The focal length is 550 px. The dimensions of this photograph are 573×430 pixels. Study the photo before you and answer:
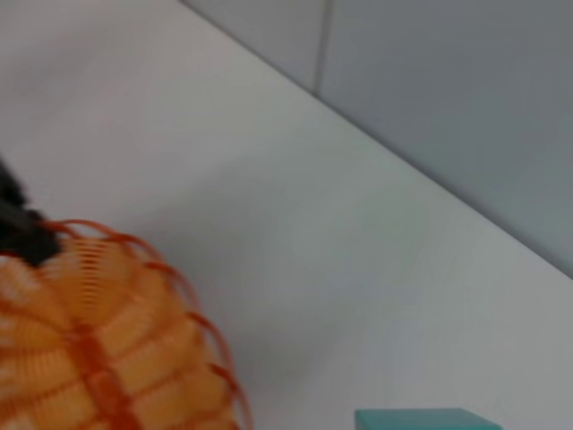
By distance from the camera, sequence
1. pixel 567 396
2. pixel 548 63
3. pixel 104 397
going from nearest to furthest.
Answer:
pixel 104 397, pixel 548 63, pixel 567 396

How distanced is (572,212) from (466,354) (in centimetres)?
13.0

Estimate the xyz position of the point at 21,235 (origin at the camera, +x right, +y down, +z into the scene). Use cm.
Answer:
(-10.4, 1.1, 23.2)

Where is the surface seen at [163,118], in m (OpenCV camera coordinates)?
(-0.089, -0.075, 0.459)

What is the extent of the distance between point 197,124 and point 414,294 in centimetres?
22.3

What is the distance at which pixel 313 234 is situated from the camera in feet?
1.468

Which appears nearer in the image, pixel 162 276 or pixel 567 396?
pixel 162 276

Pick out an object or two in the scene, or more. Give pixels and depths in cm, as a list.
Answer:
- grey wall [448,99]: 42.0 cm

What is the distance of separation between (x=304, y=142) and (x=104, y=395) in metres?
0.282

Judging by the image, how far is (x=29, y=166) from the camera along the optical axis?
43.2 cm

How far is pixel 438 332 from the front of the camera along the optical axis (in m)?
0.429

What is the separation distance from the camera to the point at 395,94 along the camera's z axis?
1.486 feet

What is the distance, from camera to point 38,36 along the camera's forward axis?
0.483 metres

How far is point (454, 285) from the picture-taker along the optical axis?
0.445m

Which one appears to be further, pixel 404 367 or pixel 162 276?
pixel 404 367

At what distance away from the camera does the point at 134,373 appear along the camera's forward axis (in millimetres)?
267

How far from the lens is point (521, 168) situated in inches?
16.39

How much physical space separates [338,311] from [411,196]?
0.120 meters
